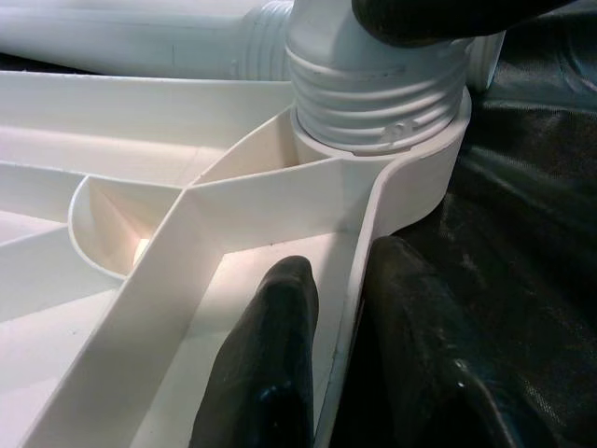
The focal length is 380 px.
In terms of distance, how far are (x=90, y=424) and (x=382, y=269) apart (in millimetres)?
78

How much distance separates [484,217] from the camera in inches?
4.91

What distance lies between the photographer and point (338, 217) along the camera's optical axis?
125mm

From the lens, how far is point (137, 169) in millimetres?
184

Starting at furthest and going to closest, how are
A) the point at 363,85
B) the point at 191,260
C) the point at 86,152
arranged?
1. the point at 86,152
2. the point at 191,260
3. the point at 363,85

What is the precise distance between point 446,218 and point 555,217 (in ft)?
0.11

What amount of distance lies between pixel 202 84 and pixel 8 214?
109 millimetres

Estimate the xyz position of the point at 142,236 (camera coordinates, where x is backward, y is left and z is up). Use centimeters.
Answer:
(-14.7, 6.3, -0.5)

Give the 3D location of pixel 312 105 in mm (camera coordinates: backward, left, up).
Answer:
(-105, -2, 33)

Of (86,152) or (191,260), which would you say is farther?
(86,152)

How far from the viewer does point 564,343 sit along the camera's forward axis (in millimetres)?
93

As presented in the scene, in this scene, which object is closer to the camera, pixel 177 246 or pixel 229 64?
pixel 177 246

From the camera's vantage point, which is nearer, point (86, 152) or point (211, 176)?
point (211, 176)

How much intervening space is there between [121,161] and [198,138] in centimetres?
4.3

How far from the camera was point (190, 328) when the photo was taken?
12.2cm

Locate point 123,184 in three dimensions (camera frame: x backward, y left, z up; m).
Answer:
(-0.133, 0.064, 0.014)

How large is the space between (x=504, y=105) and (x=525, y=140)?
2.0 cm

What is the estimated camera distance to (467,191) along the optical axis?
0.13m

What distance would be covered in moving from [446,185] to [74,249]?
0.13m

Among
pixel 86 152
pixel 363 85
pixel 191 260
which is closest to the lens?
pixel 363 85

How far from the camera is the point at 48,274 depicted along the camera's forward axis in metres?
0.13

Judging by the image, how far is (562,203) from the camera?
4.80 inches

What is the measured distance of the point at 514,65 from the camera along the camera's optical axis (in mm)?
164
